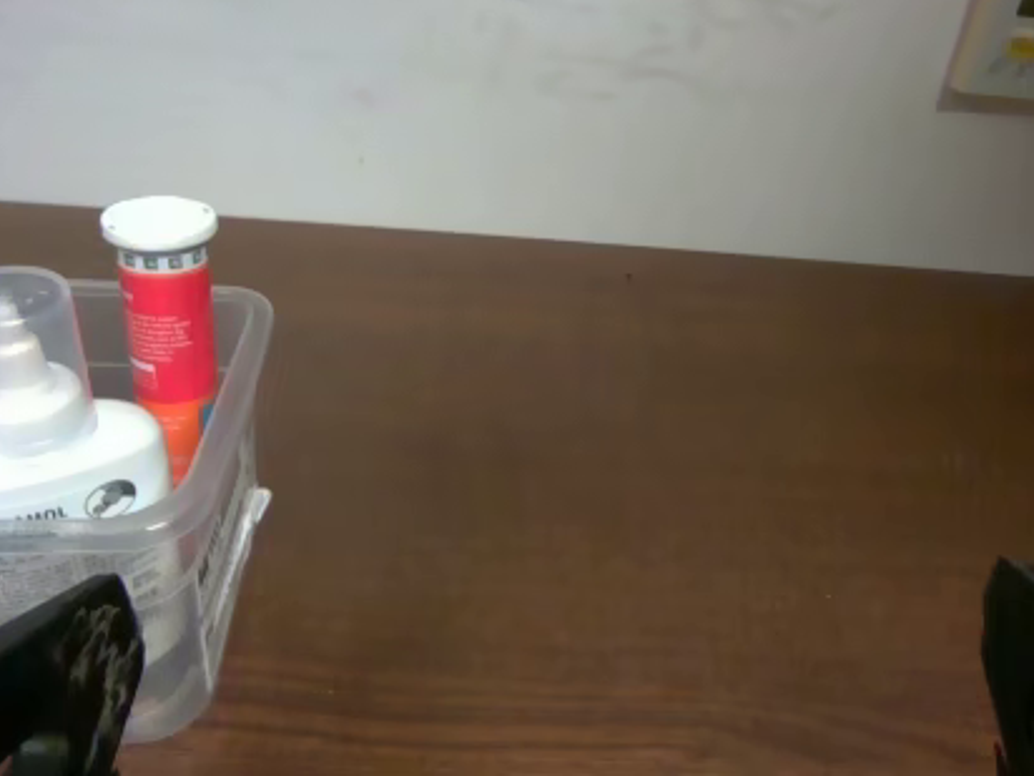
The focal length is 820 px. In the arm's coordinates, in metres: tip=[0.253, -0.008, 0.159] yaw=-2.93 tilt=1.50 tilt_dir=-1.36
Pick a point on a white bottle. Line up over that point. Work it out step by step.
White bottle: pixel (58, 453)
Spot straight below the gripper: below the picture
Offset right in the picture: about -0.120 m
Offset up in the picture: about 0.106 m
Picture right, in the arm's axes = (cos(yaw), sin(yaw)) = (cos(-2.93), sin(-2.93)) = (-0.978, -0.210)
Picture up, in the arm's axes = (-sin(yaw), cos(yaw)) = (0.210, -0.978)
Move = offset right * picture right + offset up * picture up = -0.120 * (-0.978, -0.210) + 0.106 * (0.210, -0.978) = (0.140, -0.078) m
Target = tip + move = (0.253, -0.008) + (0.140, -0.078) = (0.393, -0.086) m
Length of the move = sqrt(0.140^2 + (-0.078)^2) = 0.160 m
Lined up already (within 0.02 m)? 0.160 >= 0.02, so no
